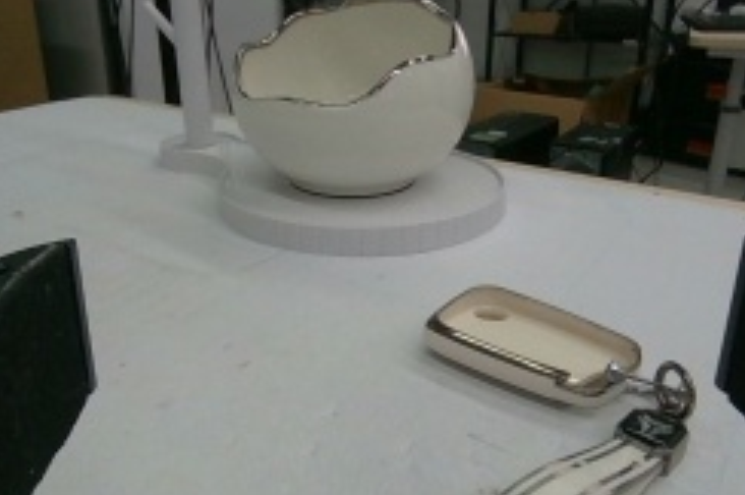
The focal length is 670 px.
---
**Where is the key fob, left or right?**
right

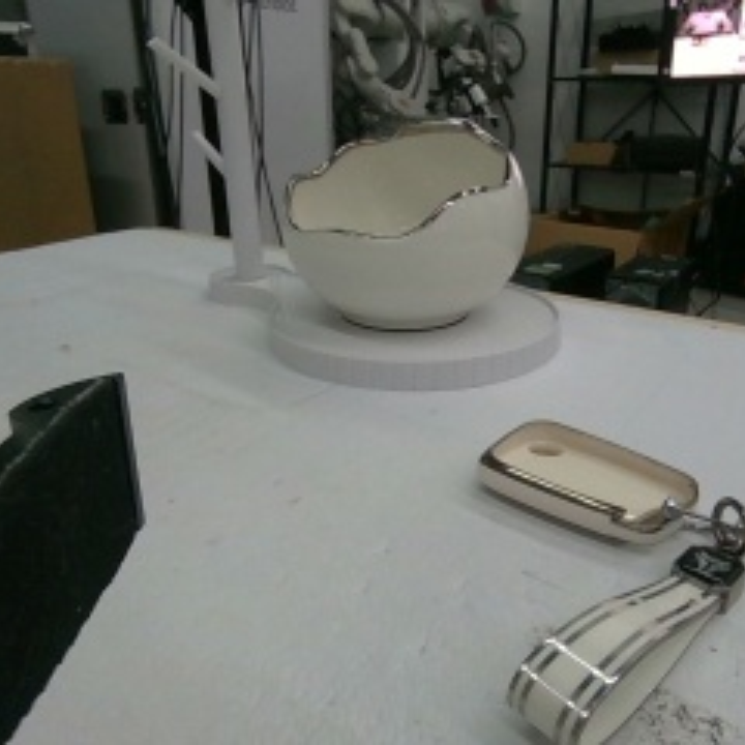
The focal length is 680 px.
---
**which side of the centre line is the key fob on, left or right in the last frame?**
right

